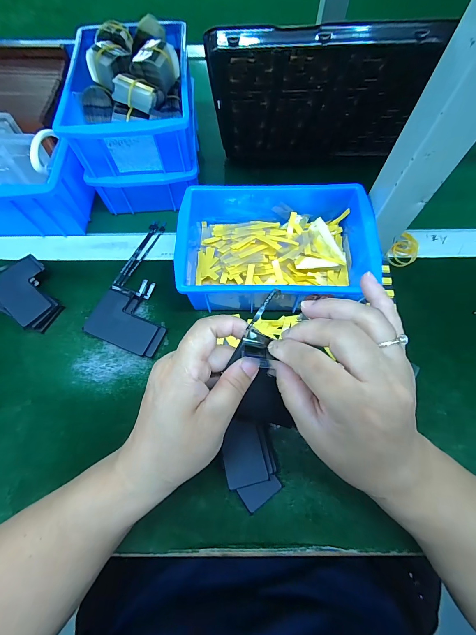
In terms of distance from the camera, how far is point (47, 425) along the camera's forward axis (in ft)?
0.926

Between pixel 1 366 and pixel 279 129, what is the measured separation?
1.376 feet

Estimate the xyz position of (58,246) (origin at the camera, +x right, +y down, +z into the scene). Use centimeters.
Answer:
(-22.9, -9.0, 36.7)

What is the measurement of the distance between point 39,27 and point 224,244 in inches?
28.11

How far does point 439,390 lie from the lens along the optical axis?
0.984 ft

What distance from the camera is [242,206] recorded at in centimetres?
36.4

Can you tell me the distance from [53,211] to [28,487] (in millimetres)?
293

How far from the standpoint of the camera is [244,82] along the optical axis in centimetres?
24.5

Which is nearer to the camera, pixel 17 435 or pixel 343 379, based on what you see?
pixel 343 379

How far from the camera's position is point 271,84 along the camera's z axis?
253mm

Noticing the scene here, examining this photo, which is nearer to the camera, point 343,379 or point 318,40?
point 343,379

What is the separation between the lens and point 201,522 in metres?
0.251

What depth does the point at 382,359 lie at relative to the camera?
155 millimetres

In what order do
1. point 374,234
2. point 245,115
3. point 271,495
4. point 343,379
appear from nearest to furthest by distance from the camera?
point 343,379
point 271,495
point 374,234
point 245,115

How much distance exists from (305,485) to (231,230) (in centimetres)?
28.1

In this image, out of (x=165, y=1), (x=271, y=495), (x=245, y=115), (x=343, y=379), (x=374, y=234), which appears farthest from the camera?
(x=165, y=1)

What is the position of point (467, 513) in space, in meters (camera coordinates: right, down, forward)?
(0.143, 0.122, 0.179)

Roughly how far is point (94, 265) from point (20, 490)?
24.2cm

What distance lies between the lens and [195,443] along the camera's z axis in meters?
0.169

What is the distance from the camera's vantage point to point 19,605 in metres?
0.170

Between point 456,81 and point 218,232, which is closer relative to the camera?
point 456,81

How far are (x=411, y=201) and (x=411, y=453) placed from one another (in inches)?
8.95

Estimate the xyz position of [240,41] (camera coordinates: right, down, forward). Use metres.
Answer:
(0.002, -0.190, 0.198)
